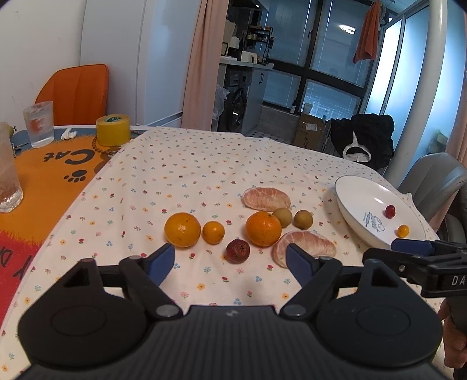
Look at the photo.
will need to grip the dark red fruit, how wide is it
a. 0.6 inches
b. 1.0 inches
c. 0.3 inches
b. 1.0 inches
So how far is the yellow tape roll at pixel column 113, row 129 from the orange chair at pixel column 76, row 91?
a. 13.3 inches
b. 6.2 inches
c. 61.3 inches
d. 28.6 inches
d. 28.6 inches
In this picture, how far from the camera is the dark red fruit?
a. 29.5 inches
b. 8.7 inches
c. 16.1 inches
b. 8.7 inches
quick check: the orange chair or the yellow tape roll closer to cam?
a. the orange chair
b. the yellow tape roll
b. the yellow tape roll
